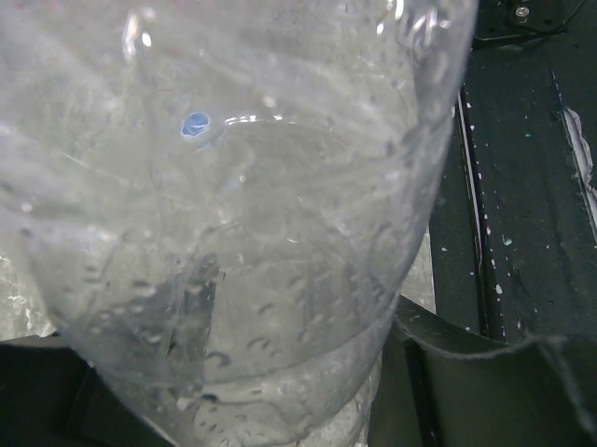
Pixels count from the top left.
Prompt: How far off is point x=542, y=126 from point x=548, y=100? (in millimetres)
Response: 24 millimetres

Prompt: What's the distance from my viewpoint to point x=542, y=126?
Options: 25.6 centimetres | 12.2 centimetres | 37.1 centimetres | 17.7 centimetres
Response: 25.6 centimetres

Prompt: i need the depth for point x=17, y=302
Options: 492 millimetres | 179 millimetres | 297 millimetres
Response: 297 millimetres

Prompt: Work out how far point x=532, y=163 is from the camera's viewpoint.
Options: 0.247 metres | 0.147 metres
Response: 0.247 metres

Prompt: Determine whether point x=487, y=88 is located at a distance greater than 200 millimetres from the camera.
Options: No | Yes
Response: Yes

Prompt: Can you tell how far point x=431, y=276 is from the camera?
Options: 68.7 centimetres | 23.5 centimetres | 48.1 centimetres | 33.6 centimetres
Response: 23.5 centimetres

